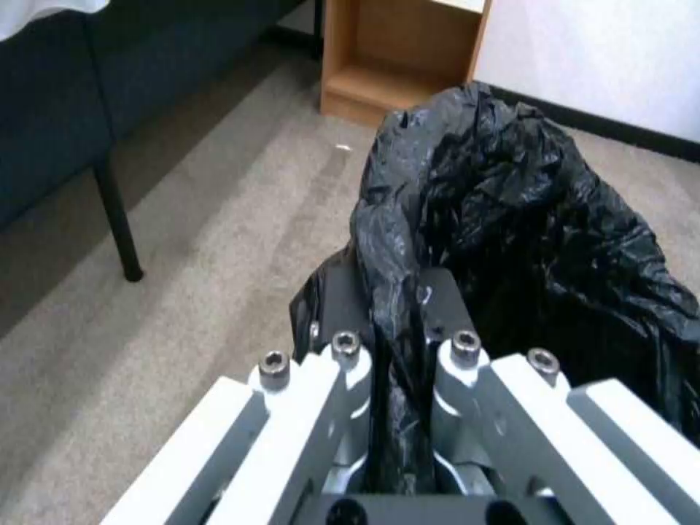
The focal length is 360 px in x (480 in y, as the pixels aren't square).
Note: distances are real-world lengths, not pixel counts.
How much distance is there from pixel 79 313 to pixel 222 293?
213 millimetres

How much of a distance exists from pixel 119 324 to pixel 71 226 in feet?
0.77

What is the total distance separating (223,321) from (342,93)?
63.7 centimetres

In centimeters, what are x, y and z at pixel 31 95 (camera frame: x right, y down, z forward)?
(-32.8, -12.8, 36.4)

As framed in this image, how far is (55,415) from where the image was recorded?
45.5cm

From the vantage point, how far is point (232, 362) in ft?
1.74

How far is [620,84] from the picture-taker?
1.13 metres

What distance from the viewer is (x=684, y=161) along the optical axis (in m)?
1.16

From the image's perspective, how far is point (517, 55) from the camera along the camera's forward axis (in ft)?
3.84

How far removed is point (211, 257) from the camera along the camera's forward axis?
0.65 metres

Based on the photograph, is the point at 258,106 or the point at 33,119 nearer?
the point at 33,119

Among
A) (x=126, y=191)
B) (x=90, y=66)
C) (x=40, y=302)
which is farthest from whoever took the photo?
(x=126, y=191)

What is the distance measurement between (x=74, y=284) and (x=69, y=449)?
23.3 cm

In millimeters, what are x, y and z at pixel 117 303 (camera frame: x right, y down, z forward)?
(-374, 51, 568)

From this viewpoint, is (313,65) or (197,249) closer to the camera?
(197,249)

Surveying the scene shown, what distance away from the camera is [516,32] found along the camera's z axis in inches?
45.05

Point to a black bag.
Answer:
[524, 218]

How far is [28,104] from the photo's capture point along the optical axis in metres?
0.36
